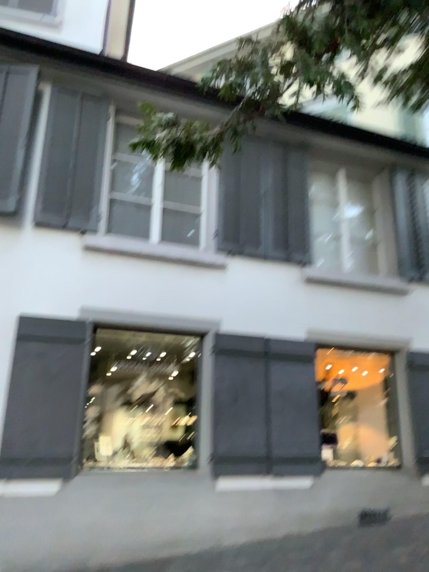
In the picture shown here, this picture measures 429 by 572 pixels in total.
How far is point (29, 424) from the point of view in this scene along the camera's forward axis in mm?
4223

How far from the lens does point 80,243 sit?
485cm

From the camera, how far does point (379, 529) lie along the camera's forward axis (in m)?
4.27

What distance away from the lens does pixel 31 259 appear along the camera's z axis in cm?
465

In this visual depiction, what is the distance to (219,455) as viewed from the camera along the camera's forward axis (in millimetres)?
4750

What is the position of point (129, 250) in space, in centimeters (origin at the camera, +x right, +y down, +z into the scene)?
(-87, -31, 494)

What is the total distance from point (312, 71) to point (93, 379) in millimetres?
4236

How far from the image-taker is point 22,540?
3.96 metres

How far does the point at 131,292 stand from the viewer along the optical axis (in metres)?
4.89

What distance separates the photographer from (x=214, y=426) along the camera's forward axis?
4.77m

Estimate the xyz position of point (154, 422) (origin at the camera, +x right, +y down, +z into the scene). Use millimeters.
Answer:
(-583, 1395, 4676)

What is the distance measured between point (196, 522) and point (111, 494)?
84 centimetres

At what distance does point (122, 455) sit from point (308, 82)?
4.35 meters

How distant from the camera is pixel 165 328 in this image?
4.97 m

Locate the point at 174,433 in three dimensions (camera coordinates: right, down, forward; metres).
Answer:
(-0.39, 1.52, 4.72)

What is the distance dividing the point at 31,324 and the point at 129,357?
0.99 m
